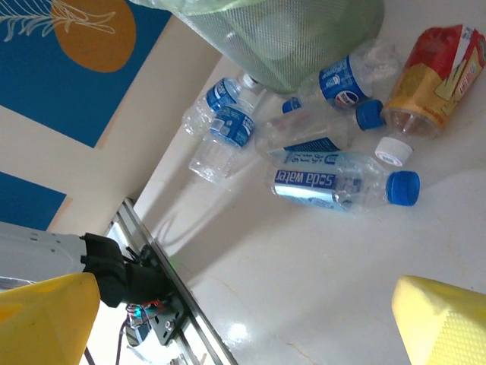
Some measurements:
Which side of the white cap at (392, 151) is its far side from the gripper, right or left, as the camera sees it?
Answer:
right
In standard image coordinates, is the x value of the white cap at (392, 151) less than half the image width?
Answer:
no
